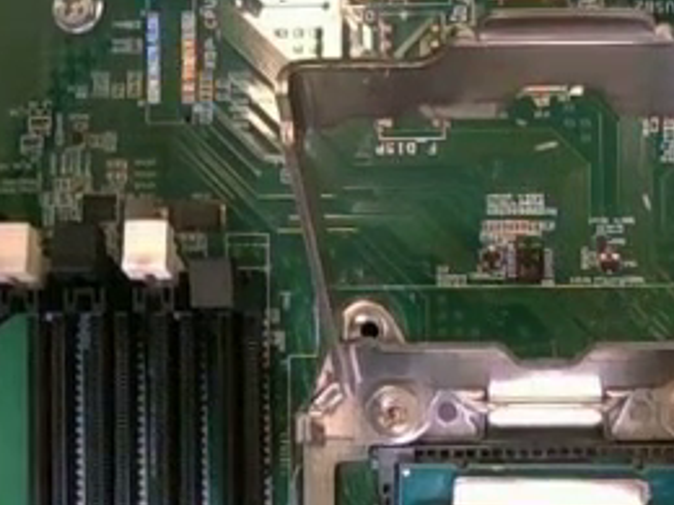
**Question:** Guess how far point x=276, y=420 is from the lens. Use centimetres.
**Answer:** 16.4

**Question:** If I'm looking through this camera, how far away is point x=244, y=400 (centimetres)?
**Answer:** 16.3

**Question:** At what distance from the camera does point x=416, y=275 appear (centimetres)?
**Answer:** 16.2

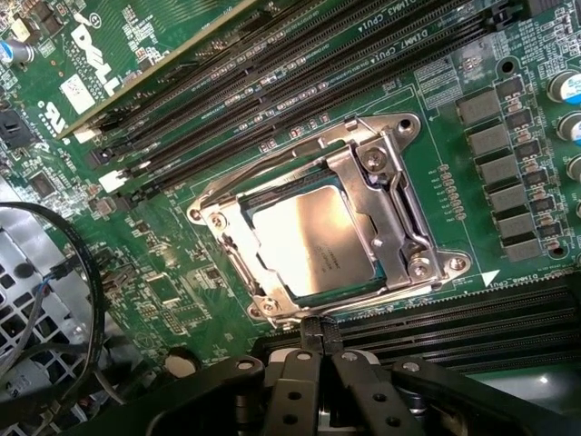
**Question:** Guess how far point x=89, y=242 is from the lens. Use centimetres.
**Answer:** 18.8

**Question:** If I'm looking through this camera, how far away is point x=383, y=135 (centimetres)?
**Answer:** 11.8

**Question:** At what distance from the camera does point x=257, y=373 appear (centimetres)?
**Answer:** 9.9

